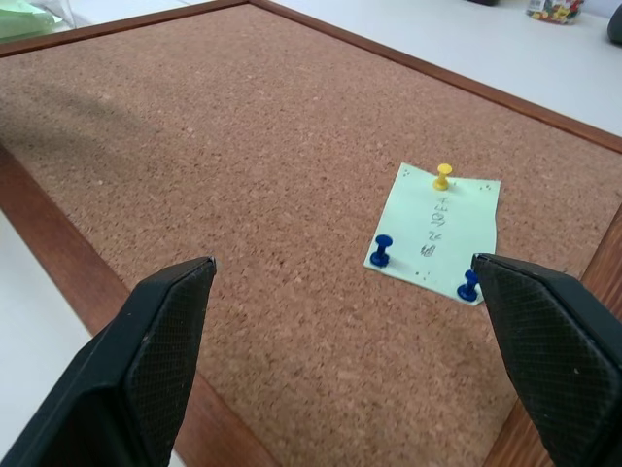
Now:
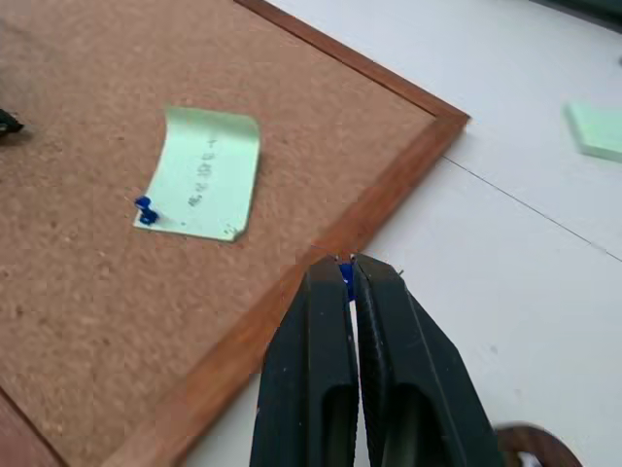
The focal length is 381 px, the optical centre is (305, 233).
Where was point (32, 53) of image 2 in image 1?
[223, 104]
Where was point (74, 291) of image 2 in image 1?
[322, 339]
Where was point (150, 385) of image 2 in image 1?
[444, 466]
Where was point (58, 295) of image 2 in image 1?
[306, 342]
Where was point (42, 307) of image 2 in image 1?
[291, 356]
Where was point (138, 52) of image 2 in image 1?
[317, 101]
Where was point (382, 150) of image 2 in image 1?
[598, 195]
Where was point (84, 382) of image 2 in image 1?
[363, 456]
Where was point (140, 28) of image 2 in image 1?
[312, 82]
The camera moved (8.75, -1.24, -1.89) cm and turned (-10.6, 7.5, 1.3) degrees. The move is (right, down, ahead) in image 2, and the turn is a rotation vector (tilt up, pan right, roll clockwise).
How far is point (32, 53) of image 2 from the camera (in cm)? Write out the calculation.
Same point in image 1: (223, 104)
Lens distortion: small
Without the rotation = (223, 104) rotated by (10.6, -7.5, -1.3) degrees = (155, 14)
Parallax in x = 155 − 32 = 123 px
Pixels from centre = 155 − 305 = -150 px
Depth = (focal length × move right − pixels from centre × move ahead) ÷ parallax = (381 × 8.75 − (-150) × (-1.89)) ÷ 123 = (3333.75 − 283.5) ÷ 123 = 3050.25 ÷ 123 = 24.8 cm
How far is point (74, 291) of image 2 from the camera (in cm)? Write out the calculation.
Same point in image 1: (322, 339)
Lens distortion: small
Without the rotation = (322, 339) rotated by (10.6, -7.5, -1.3) degrees = (274, 266)
Parallax in x = 274 − 74 = 200 px
Pixels from centre = 274 − 305 = -31 px
Depth = (focal length × move right − pixels from centre × move ahead) ÷ parallax = (381 × 8.75 − (-31) × (-1.89)) ÷ 200 = (3333.75 − 58.59) ÷ 200 = 3275.16 ÷ 200 = 16.4 cm
